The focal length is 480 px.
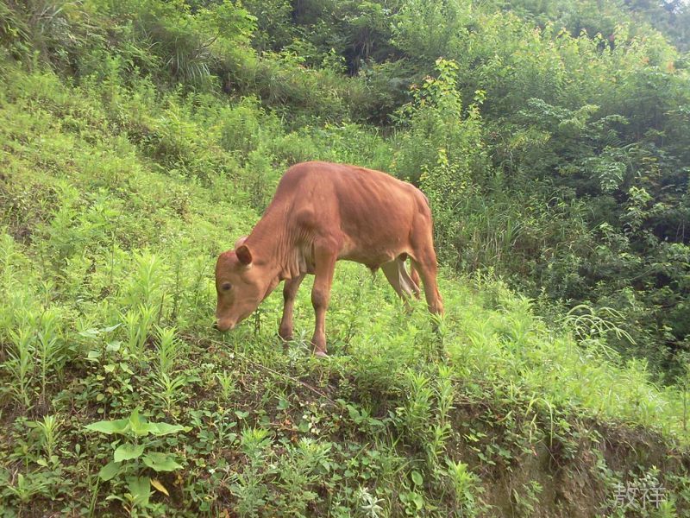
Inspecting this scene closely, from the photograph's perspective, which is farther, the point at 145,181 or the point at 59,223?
the point at 145,181

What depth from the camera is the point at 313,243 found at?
13.9 feet

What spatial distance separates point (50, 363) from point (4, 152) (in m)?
4.98

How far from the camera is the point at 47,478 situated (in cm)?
237

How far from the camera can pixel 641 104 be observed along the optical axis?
11.0m

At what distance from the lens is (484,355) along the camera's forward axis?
13.5 feet

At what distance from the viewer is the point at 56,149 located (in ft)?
23.0

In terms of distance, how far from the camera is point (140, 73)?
1084 cm

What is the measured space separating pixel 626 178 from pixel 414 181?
4533mm

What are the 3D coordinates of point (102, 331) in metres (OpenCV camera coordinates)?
(-1.47, 0.43, 2.91)

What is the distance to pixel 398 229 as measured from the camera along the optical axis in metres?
5.01

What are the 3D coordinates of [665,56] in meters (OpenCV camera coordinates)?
(8.41, -5.31, 12.68)

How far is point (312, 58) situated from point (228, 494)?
1550cm

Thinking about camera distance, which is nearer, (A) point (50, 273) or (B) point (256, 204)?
(A) point (50, 273)

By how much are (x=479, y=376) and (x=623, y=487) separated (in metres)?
1.44

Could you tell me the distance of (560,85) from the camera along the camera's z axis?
12.0 m

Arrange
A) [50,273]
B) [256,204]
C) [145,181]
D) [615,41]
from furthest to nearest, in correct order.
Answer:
[615,41], [256,204], [145,181], [50,273]

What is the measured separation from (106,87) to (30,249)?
5.51m

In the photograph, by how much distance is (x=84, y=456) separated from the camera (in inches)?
98.9

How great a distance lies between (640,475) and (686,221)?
7266 mm

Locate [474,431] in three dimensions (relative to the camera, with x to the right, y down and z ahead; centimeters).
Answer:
(97, 129, 362)

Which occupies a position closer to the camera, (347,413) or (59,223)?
(347,413)

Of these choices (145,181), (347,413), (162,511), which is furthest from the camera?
(145,181)
